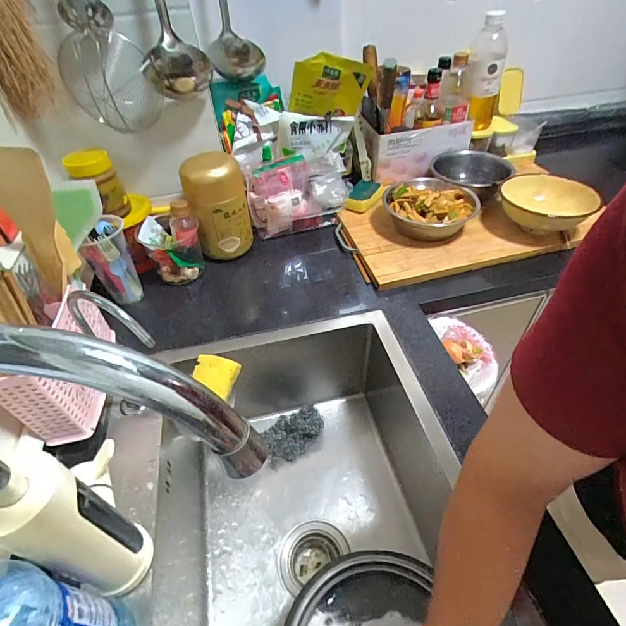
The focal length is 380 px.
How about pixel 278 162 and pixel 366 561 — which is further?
pixel 278 162

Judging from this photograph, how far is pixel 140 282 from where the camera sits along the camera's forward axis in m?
0.696

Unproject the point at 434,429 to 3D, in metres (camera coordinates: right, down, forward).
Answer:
(0.160, 0.153, 0.499)

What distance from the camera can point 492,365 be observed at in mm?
640

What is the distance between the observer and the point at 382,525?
610 mm

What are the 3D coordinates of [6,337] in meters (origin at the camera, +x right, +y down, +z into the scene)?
(-0.125, 0.010, 0.154)

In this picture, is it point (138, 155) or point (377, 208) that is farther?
point (377, 208)

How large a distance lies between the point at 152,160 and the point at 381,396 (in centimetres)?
62.0

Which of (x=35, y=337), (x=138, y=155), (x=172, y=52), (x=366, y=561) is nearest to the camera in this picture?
(x=35, y=337)

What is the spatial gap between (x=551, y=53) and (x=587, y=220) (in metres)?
0.633

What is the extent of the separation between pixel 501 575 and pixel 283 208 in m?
0.650

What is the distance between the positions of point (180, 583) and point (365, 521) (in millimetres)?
293

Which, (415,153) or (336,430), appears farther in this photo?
(415,153)

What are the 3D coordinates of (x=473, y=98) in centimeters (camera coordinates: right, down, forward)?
(36.6, -48.8, 86.1)

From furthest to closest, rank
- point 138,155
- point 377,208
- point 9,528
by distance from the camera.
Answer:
1. point 377,208
2. point 138,155
3. point 9,528

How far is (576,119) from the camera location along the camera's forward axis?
1.143 metres

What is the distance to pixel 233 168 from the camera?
2.208 feet

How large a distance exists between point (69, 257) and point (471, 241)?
683 mm

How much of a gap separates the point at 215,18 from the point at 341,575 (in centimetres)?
82.0

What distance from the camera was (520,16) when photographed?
89.3cm

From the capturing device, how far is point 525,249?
741 mm

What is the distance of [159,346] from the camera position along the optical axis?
2.540ft

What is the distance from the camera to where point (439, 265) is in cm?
70.3
